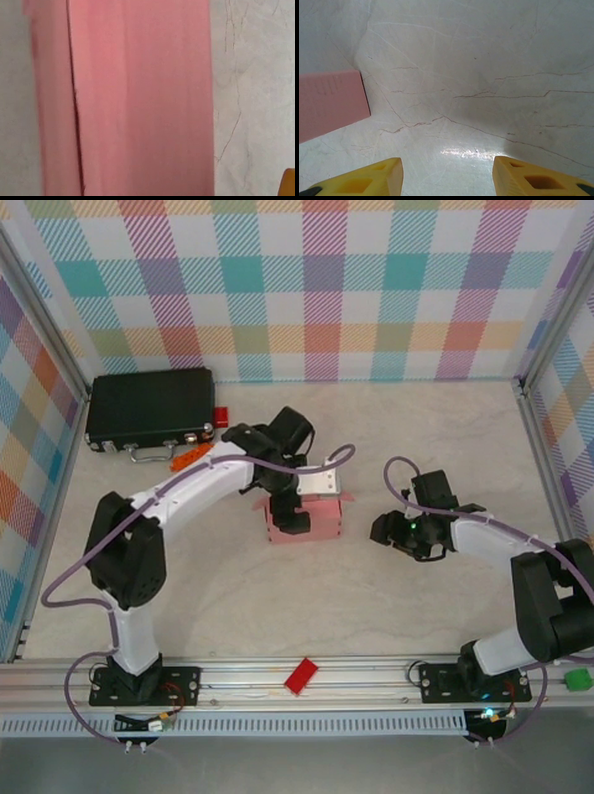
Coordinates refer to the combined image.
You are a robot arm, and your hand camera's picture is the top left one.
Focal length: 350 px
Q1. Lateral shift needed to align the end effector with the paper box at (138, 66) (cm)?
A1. About 0.7 cm right, I think.

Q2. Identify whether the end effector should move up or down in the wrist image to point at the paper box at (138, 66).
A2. Up, in the image.

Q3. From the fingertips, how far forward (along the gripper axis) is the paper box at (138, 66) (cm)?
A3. Approximately 1.6 cm.

